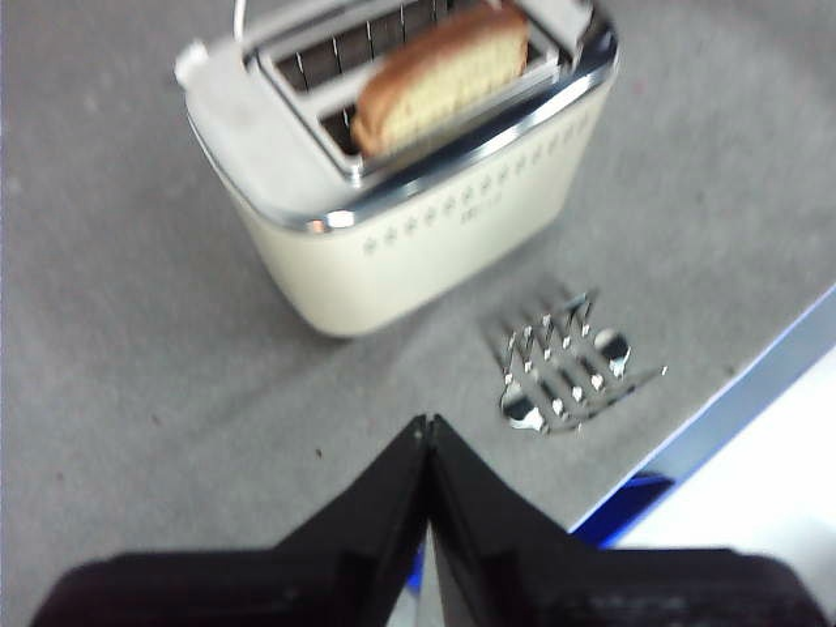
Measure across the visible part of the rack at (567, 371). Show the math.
Physical size ≈ 11.7 cm
Opposite edges: (499, 407), (619, 331)
Apparent size = sqrt((619 - 499)^2 + (407 - 331)^2) = 142 px
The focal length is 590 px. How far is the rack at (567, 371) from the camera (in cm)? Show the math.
Distance from the camera = focal length * physical size / apparent size = 590 * 11.7 / 142 = 48.6 cm
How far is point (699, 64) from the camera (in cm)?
59.0
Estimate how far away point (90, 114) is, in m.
0.55
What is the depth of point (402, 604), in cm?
9.4
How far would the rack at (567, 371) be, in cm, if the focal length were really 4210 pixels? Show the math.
Distance from the camera = focal length * physical size / apparent size = 4210 * 11.7 / 142 = 346.9 cm
